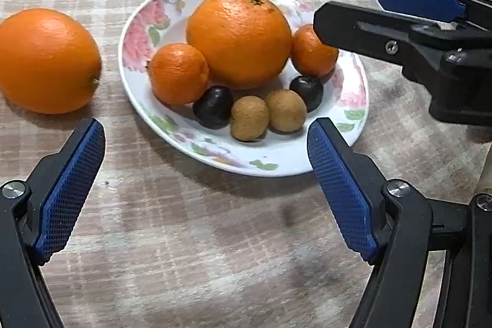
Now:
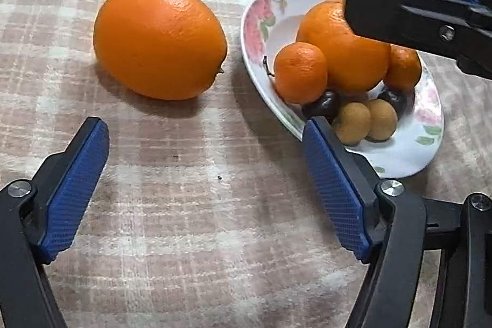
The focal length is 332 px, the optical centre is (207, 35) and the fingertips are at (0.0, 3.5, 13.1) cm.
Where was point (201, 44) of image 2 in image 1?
[75, 60]
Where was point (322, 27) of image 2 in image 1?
[201, 23]
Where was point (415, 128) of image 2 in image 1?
[335, 114]
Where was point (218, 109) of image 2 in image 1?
[110, 117]
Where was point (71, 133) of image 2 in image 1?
out of view
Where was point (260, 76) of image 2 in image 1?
[138, 82]
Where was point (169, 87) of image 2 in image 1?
[49, 103]
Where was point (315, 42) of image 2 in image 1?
[192, 41]
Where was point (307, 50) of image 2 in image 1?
[175, 51]
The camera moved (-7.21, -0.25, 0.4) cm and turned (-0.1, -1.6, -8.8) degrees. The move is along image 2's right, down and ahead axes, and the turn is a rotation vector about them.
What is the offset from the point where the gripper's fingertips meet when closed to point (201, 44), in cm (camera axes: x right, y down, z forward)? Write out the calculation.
Same point in image 1: (75, 60)
Lens distortion: too large to triangulate
Depth ≈ 17.1 cm
Right of the camera = (x - centre x) * depth / focal length = (201 - 207) * 17.1 / 332 = -0.3 cm
Down from the camera = (y - centre y) * depth / focal length = (44 - 35) * 17.1 / 332 = 0.5 cm
From the fingertips = (right, down, depth) - fingertips = (-0.3, 0.5, 17.1) - (0.0, 3.5, 13.1) = (-0.3, -3.0, 4.0) cm
Would the fingertips close on that exact spot? no
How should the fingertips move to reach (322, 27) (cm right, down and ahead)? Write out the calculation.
Same point in image 1: (201, 23)
Lens distortion: small
Corrected for the turn = (201, 23) rotated by (0.1, 1.6, 8.8) degrees = (212, 22)
Parallax in x = 212 - 322 = -110 px
Pixels from centre = 212 - 207 = 5 px
Depth = (focal length * move right - pixels from centre * move ahead) / parallax = (332 * (-7.21) - 5 * 0.4) / (-110) = (-2393.72 - 2) / (-110) = -2395.72 / (-110) = 21.8 cm
Right of the camera ≈ 7.8 cm
Down from the camera ≈ -0.5 cm
From the fingertips = (right, down, depth) - fingertips = (7.8, -0.5, 21.8) - (0.0, 3.5, 13.1) = (7.8, -4.0, 8.7) cm
Would the fingertips close on that exact spot? no
